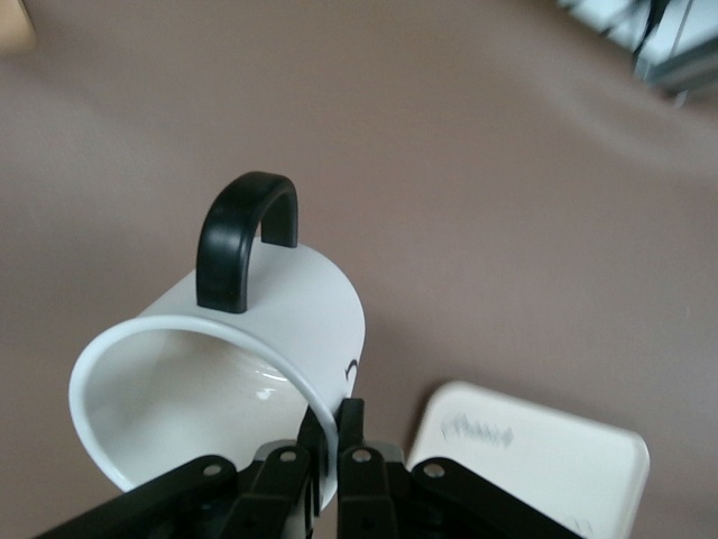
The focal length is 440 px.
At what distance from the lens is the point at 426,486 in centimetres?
10.6

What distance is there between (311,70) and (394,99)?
90 millimetres

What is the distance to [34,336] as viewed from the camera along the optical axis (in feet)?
1.254

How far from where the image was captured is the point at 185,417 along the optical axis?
18.4 cm

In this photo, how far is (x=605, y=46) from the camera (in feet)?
1.675

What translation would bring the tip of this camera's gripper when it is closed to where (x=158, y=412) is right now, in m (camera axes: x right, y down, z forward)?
(-0.072, -0.006, 0.011)

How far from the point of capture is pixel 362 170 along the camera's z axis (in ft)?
1.473

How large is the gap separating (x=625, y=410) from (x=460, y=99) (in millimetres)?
426

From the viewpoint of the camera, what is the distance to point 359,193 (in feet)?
1.473

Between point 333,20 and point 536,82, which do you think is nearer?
point 333,20

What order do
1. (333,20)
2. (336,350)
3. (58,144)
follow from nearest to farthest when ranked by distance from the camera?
(336,350) < (58,144) < (333,20)

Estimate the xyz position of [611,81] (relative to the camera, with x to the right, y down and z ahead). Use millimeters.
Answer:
(298, -231, 515)

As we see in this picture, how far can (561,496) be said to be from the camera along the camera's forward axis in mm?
513

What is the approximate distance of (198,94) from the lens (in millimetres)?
409

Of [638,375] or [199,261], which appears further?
[638,375]

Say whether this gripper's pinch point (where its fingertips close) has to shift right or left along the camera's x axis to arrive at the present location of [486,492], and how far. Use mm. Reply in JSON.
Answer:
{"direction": "right", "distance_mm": 40}

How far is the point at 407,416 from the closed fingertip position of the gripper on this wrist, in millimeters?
323

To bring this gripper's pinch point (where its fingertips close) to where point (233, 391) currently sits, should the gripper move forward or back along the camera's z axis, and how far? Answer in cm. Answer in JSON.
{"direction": "forward", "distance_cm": 4.1}

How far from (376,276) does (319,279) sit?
28.5cm

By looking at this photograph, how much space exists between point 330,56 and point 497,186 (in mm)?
226

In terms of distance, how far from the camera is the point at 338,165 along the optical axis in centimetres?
44.3

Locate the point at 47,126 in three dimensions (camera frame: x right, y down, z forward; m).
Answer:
(-0.278, -0.131, 0.380)

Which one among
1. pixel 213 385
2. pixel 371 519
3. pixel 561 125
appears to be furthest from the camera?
pixel 561 125

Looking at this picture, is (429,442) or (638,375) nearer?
(429,442)

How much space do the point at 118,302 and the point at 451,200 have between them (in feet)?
1.139

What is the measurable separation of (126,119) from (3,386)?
0.260 m

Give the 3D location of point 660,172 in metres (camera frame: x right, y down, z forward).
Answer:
(0.371, -0.127, 0.537)
